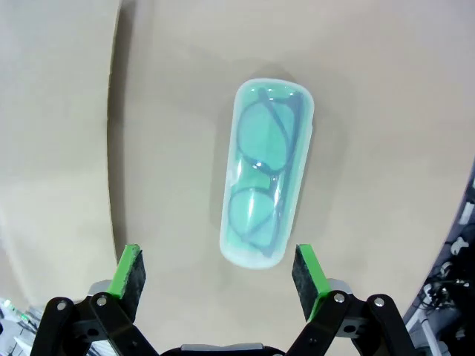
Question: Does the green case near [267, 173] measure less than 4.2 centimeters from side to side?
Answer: no

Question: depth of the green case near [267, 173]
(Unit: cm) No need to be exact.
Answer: 21

